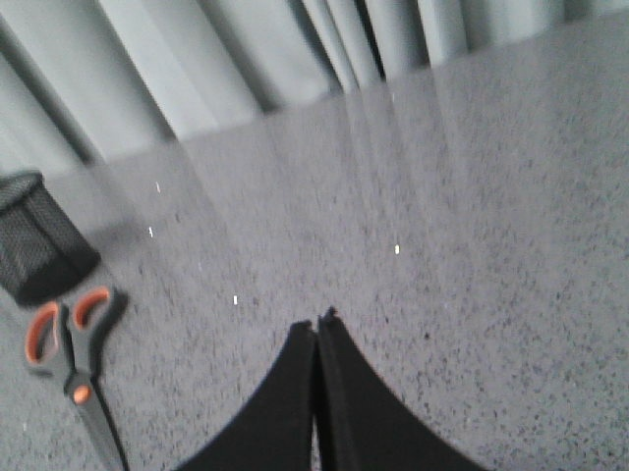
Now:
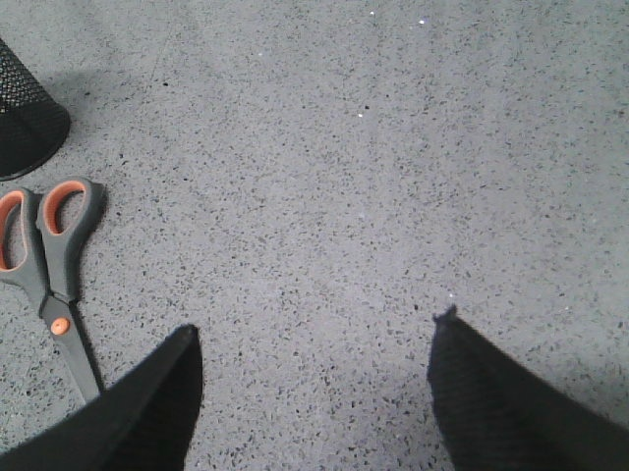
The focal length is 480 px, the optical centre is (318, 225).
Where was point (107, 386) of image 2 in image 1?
[122, 435]
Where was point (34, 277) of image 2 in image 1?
[62, 362]
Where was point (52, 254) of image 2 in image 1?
[78, 344]
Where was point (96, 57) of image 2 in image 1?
[123, 213]
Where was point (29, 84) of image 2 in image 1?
[70, 225]
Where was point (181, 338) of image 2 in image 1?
on the gripper
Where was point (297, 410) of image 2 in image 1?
hidden
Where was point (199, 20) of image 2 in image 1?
[203, 176]
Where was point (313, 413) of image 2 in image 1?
hidden
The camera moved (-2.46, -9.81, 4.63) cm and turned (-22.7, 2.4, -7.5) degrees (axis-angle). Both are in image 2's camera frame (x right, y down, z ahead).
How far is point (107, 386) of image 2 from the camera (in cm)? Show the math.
Same point in image 1: (122, 435)
Lens distortion: small
With the camera's turn undone = (122, 435) rotated by (22.7, -2.4, 7.5) degrees = (102, 209)
Parallax in y = 209 - 386 = -177 px
Pixels from centre = 209 - 225 = -16 px
Depth = (focal length × move down - pixels from centre × move ahead) / parallax = (480 × (-9.81) - (-16) × 4.63) / (-177) = (-4708.8 - (-74.08)) / (-177) = -4634.72 / (-177) = 26.2 cm
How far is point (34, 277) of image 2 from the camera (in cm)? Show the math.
Same point in image 1: (62, 362)
Lens distortion: small
With the camera's turn undone = (62, 362) rotated by (22.7, -2.4, 7.5) degrees = (37, 133)
Parallax in y = 133 - 277 = -144 px
Pixels from centre = 133 - 225 = -92 px
Depth = (focal length × move down - pixels from centre × move ahead) / parallax = (480 × (-9.81) - (-92) × 4.63) / (-144) = (-4708.8 - (-425.96)) / (-144) = -4282.84 / (-144) = 29.7 cm
